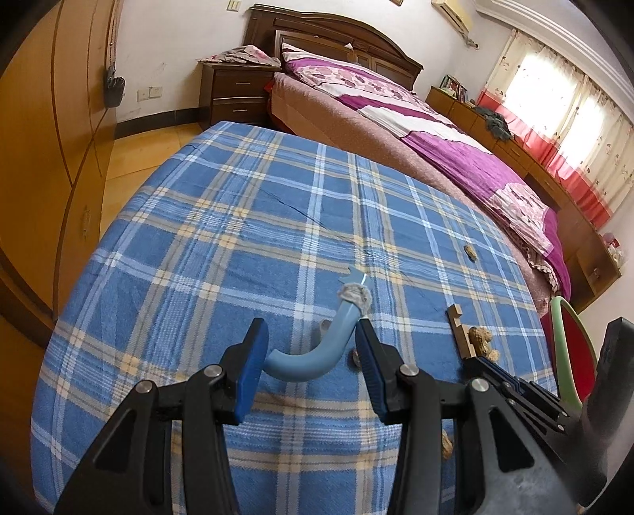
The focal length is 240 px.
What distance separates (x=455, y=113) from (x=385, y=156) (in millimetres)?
2654

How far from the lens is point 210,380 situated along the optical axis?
0.235 ft

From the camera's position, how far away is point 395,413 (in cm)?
6.4

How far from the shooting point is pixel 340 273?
201 mm

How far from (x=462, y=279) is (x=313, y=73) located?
5.152ft

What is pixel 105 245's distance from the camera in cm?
14.3

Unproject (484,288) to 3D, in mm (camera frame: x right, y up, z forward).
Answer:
(216, -34, 254)

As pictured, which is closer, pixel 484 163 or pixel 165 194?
pixel 165 194

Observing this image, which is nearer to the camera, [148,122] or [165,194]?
[165,194]

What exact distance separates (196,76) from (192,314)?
182.1 centimetres

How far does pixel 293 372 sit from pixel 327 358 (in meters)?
0.018

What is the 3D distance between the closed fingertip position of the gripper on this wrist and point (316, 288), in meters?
0.056

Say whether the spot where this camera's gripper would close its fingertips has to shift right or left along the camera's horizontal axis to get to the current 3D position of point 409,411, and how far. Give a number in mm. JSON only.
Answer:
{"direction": "right", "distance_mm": 30}

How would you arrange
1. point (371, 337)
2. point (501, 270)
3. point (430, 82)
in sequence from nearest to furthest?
point (371, 337) → point (501, 270) → point (430, 82)

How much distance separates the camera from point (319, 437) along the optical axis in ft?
0.385

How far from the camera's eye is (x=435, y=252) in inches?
10.43

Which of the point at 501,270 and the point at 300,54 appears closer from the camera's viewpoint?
the point at 501,270

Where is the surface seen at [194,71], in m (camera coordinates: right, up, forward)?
(-0.816, 1.304, 1.126)

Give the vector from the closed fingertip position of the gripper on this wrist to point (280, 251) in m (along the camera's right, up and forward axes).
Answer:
(-0.027, 0.043, 0.066)

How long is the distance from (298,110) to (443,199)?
44.16 inches

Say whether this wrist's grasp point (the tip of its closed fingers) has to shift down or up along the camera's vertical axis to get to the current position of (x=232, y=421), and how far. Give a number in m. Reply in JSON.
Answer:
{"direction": "down", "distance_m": 0.017}

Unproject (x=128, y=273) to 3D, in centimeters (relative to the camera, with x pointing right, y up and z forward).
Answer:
(-13.6, -0.9, 14.1)

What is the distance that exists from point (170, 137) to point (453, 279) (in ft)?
5.712

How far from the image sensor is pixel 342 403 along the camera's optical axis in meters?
0.135

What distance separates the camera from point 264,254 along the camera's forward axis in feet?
0.626

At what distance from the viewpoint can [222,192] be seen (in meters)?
0.222

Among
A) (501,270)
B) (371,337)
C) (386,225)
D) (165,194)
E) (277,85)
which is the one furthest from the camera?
(277,85)
